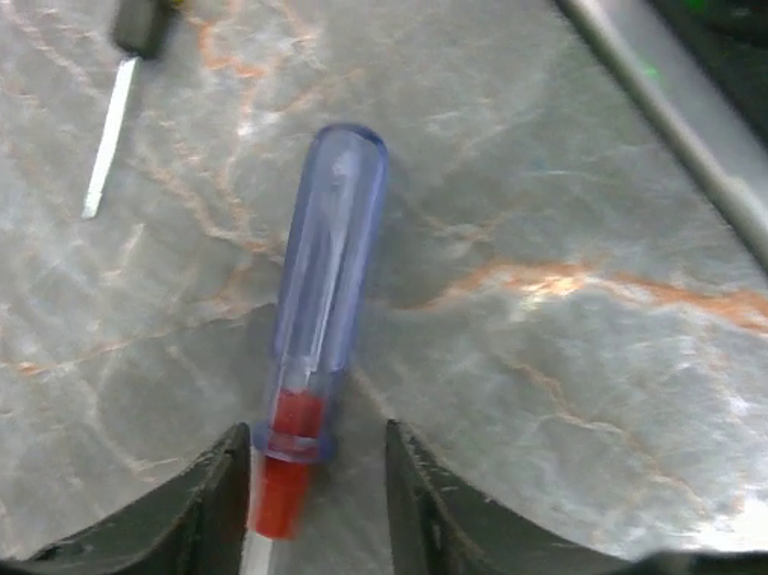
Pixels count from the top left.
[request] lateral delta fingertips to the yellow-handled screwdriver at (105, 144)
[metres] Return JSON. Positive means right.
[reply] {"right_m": -0.067}
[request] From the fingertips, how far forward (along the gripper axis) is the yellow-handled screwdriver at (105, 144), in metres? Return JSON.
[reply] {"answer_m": 0.091}
